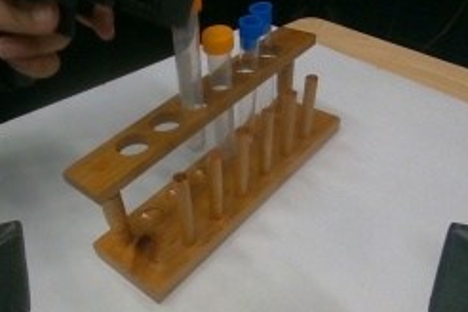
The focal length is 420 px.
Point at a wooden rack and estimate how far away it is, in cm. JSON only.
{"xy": [160, 240], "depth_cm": 29.6}
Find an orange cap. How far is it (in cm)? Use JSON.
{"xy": [217, 35], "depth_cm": 26.8}
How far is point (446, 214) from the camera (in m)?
0.302
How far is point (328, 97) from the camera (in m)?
0.427
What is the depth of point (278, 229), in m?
0.310
